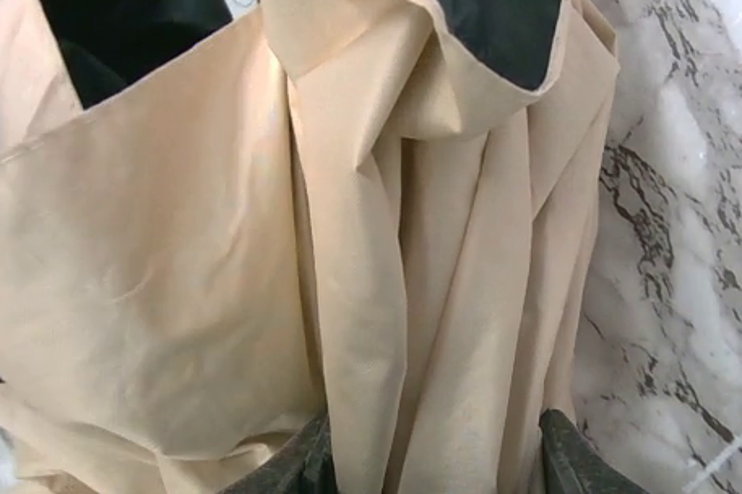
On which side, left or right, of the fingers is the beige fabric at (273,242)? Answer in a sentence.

For the beige fabric at (273,242), it's left.

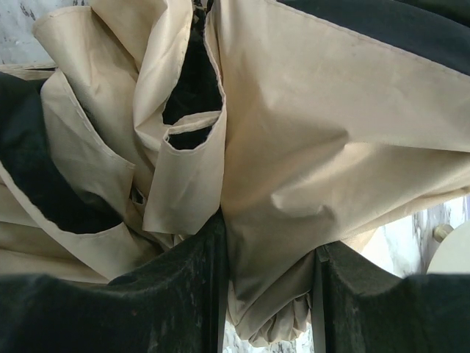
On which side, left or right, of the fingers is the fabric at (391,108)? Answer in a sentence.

For the fabric at (391,108), it's right.

